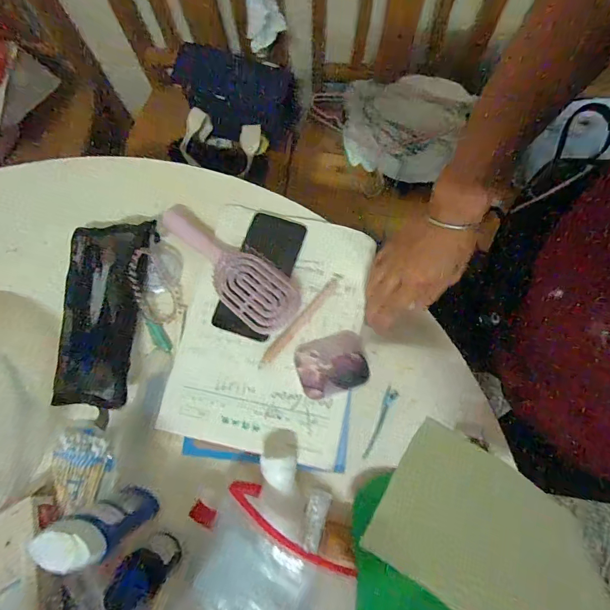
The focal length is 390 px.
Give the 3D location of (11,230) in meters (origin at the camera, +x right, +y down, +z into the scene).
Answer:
(-0.392, -0.100, 0.515)

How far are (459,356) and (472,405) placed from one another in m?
0.059

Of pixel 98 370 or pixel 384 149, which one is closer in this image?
pixel 98 370

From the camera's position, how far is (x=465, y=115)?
763 millimetres

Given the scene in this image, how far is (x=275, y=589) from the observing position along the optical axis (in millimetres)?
377

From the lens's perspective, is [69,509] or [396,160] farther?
[396,160]

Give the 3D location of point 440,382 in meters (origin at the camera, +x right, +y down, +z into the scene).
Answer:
(0.166, 0.095, 0.471)

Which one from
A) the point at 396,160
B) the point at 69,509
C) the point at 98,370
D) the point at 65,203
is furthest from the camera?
the point at 396,160

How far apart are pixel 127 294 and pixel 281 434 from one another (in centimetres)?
25.1

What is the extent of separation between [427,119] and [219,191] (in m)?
0.512

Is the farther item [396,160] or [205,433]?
[396,160]

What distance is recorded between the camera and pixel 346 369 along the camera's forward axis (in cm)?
44.8

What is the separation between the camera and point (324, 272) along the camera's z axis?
486 mm

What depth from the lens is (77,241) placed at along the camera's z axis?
0.473 metres

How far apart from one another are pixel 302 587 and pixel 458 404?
0.850ft

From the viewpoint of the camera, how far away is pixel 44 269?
1.659 feet

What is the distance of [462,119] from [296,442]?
699 millimetres

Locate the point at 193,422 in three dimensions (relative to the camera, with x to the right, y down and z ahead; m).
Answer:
(-0.127, 0.133, 0.438)

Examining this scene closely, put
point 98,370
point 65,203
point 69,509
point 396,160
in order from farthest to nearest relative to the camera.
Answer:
1. point 396,160
2. point 65,203
3. point 98,370
4. point 69,509

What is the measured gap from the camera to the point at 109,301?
1.531 ft

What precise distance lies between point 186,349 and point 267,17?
1.910 feet

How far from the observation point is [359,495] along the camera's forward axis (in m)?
0.441

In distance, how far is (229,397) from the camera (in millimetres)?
449
